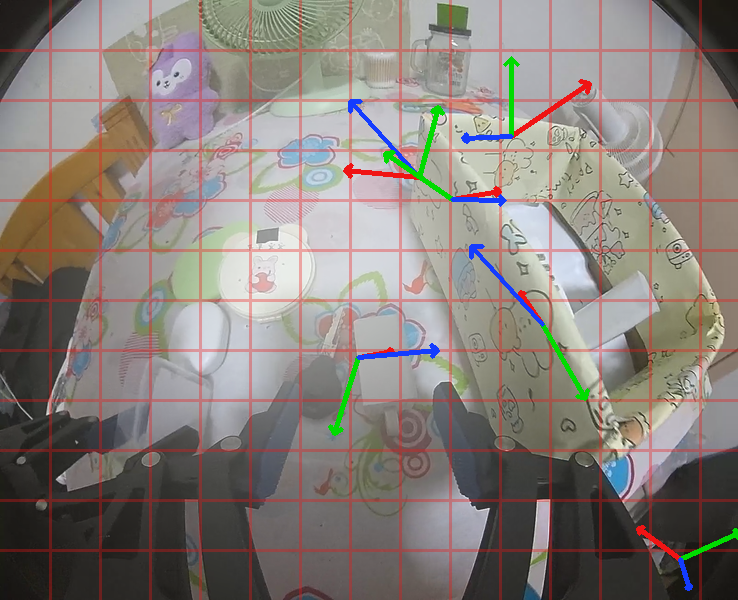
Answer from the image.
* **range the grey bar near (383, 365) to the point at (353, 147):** 26.9 cm.
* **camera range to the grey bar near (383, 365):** 13.7 cm.
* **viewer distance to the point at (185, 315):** 17.9 cm.
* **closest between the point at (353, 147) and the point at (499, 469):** The point at (499, 469).
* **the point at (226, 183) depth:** 27.5 cm.
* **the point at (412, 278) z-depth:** 20.2 cm.
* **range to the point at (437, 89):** 36.9 cm.
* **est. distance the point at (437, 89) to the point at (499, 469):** 54.0 cm.
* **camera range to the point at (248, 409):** 16.4 cm.
